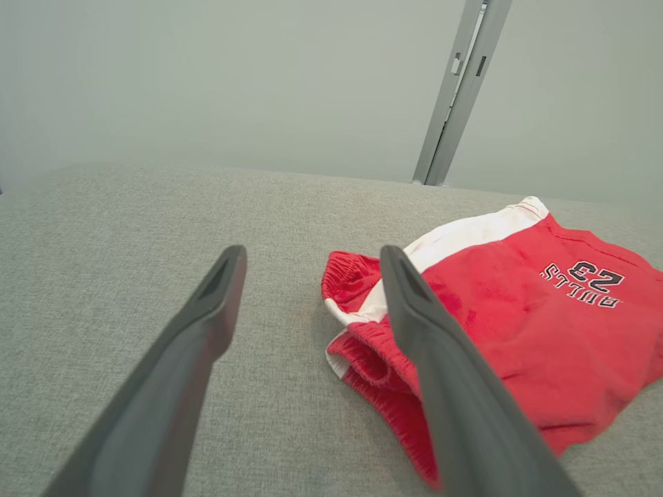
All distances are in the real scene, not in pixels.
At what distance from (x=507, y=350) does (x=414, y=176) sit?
62.1 cm

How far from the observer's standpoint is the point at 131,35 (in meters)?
0.540

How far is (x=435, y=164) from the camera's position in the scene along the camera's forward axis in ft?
2.455

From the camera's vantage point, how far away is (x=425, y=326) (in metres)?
0.081

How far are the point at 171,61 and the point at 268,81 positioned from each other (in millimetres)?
180

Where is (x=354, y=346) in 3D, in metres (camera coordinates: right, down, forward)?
(0.013, 0.054, 0.191)

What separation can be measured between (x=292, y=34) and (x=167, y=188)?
1.287ft

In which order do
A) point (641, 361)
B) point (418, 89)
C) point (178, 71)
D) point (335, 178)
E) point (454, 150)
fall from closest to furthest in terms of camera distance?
point (641, 361)
point (335, 178)
point (178, 71)
point (418, 89)
point (454, 150)

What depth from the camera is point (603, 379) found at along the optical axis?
0.586 feet

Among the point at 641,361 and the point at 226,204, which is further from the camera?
the point at 226,204

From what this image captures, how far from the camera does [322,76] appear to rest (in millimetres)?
615

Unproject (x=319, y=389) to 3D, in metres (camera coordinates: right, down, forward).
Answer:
(-0.007, 0.082, 0.197)

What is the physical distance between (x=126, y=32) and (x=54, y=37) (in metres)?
0.133

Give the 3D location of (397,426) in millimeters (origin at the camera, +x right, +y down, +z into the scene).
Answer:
(34, 92, 180)

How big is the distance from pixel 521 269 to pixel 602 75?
24.74 inches

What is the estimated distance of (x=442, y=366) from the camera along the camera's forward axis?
7.2 cm

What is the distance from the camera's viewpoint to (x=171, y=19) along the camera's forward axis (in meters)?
0.534

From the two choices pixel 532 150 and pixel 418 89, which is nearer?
pixel 418 89

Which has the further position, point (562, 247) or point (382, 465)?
point (562, 247)

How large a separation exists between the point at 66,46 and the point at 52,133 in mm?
185

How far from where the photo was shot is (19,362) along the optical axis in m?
0.178

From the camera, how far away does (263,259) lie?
0.895 feet

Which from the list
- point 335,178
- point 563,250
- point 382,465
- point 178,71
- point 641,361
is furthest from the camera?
point 178,71
